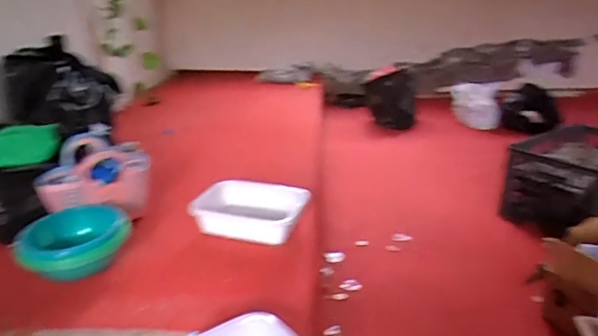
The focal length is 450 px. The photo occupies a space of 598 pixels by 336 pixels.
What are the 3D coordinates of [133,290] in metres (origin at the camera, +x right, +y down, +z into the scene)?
(-0.371, 0.273, 1.014)

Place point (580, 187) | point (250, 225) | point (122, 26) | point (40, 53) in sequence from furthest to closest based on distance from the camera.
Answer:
point (122, 26) → point (40, 53) → point (580, 187) → point (250, 225)

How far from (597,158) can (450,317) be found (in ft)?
3.169

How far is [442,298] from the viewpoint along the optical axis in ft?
4.548

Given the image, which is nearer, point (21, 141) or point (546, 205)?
point (21, 141)

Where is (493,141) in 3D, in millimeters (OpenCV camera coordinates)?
(1016, -138, 2371)

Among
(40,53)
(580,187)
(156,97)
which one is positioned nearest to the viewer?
(580,187)

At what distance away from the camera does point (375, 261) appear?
1423 millimetres

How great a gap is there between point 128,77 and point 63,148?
5.182 feet

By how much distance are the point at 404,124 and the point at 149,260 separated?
2.014 m

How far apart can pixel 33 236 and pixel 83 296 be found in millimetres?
239

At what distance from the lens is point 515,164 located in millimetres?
1628

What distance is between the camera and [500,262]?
1.585 m

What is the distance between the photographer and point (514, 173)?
164.5 centimetres

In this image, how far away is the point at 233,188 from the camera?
1346 mm

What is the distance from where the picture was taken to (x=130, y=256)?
1096 mm

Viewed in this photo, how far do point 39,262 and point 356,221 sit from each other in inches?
51.51

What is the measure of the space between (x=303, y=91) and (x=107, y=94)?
119.5 centimetres

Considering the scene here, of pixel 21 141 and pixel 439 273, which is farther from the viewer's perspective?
pixel 439 273

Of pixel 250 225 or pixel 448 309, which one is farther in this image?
pixel 448 309

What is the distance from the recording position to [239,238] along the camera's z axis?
1.205m

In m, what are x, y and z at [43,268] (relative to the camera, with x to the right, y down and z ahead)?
(-0.557, 0.220, 0.990)

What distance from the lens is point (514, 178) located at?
1649mm
